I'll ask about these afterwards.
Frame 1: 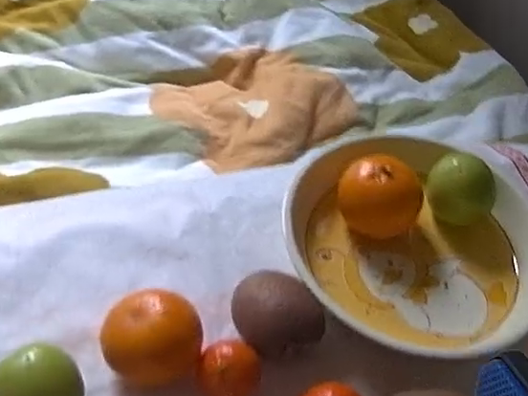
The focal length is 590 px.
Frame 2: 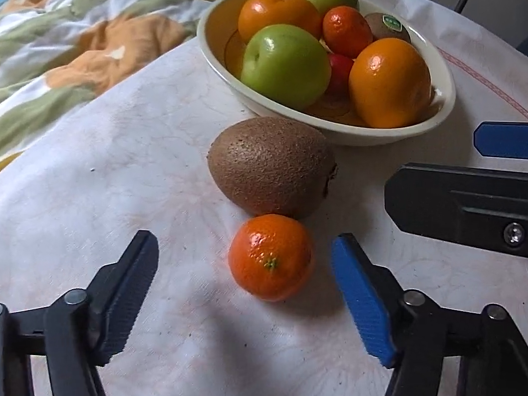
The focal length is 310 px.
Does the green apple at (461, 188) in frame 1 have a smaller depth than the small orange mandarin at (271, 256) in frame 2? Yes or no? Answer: no
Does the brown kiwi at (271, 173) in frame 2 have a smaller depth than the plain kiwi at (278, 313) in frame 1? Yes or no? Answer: yes
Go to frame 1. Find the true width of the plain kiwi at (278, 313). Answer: approx. 4.9 cm
